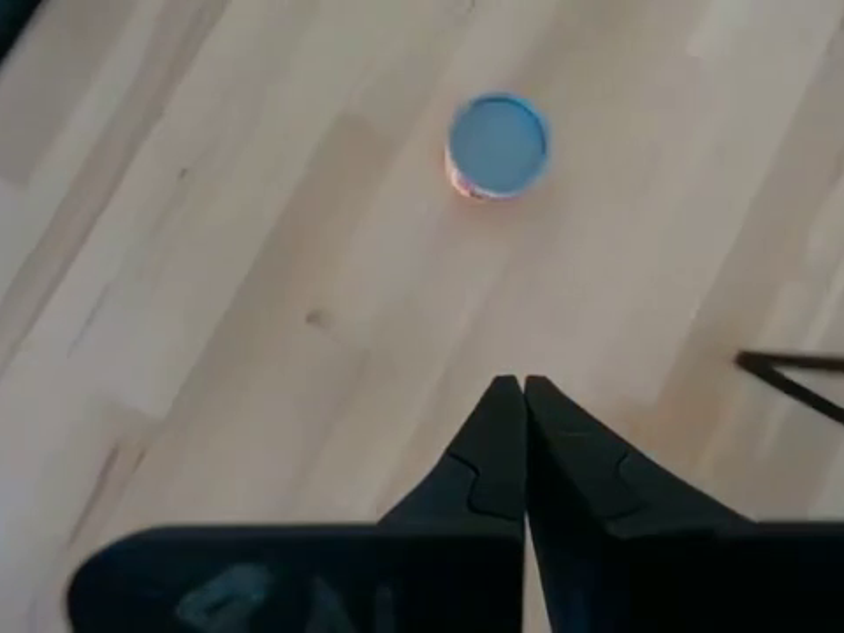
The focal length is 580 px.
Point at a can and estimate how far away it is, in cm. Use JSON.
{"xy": [498, 148], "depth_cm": 36.3}
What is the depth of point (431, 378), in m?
0.377
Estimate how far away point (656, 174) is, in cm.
40.2
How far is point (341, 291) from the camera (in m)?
0.370
